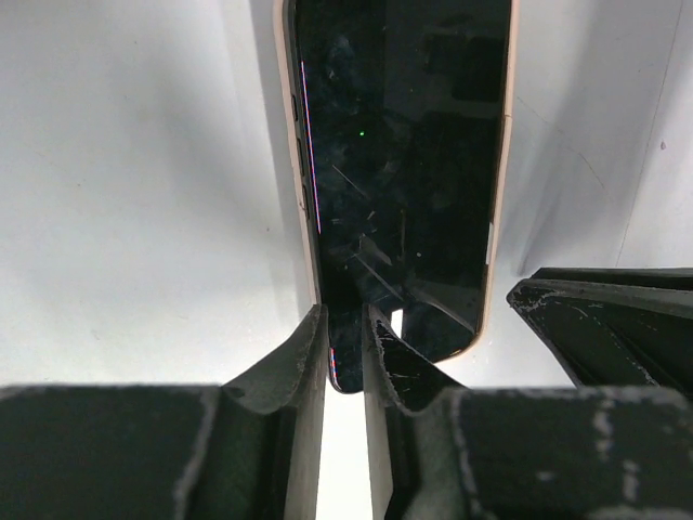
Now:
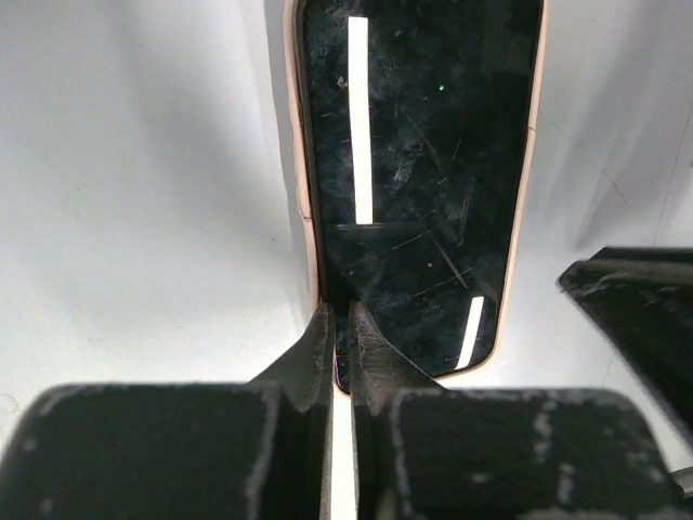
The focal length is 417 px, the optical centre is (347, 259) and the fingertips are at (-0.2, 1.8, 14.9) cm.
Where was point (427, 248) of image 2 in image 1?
[416, 238]
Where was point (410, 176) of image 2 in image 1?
[399, 167]
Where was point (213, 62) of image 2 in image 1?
[203, 59]
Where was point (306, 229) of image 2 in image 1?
[300, 219]
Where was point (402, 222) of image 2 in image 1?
[392, 213]
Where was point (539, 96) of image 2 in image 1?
[514, 84]
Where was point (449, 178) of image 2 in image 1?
[434, 168]
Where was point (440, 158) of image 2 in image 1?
[425, 149]
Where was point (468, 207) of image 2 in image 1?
[452, 196]
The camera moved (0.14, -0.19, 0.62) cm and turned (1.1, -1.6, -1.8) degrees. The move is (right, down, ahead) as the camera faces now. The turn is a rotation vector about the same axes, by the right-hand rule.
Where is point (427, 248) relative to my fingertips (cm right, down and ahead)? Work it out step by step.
In image 1: (416, 238)
Lens distortion: small
Corrected for the turn = (416, 238) rotated by (-1.1, 1.6, 1.8) degrees = (428, 248)
Parallax in x = 428 - 427 = 1 px, too small to triangulate
Depth ≈ 14.4 cm
Right of the camera = (x - centre x) × depth / focal length = (427 - 347) × 14.4 / 417 = 2.8 cm
Down from the camera = (y - centre y) × depth / focal length = (248 - 259) × 14.4 / 417 = -0.4 cm
Offset = (right, down, depth) - fingertips = (2.8, -0.4, 14.4) - (-0.2, 1.8, 14.9) = (3.0, -2.2, -0.5) cm
Would the fingertips close on that exact spot? maybe
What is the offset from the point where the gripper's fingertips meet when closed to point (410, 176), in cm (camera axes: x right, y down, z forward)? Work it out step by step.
In image 1: (399, 167)
Lens distortion: small
Corrected for the turn = (399, 167) rotated by (-1.1, 1.6, 1.8) degrees = (413, 177)
Parallax in x = 413 - 410 = 3 px, too small to triangulate
Depth ≈ 13.0 cm
Right of the camera = (x - centre x) × depth / focal length = (410 - 347) × 13.0 / 417 = 2.0 cm
Down from the camera = (y - centre y) × depth / focal length = (176 - 259) × 13.0 / 417 = -2.6 cm
Offset = (right, down, depth) - fingertips = (2.0, -2.6, 13.0) - (-0.2, 1.8, 14.9) = (2.2, -4.4, -1.9) cm
Would the fingertips close on that exact spot? no
